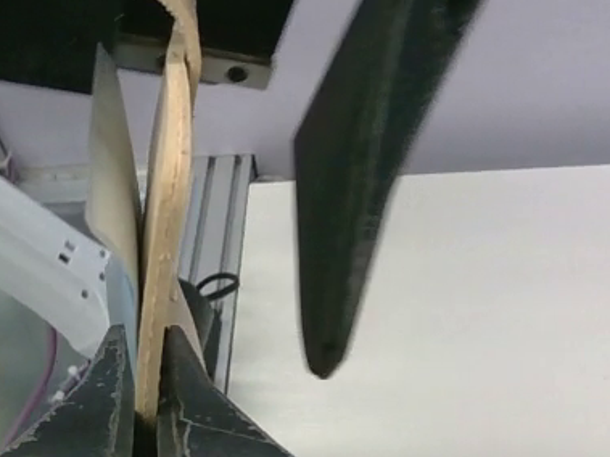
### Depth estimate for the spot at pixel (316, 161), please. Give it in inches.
6.9

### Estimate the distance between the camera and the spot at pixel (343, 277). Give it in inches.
6.0

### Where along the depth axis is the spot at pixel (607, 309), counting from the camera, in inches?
24.5

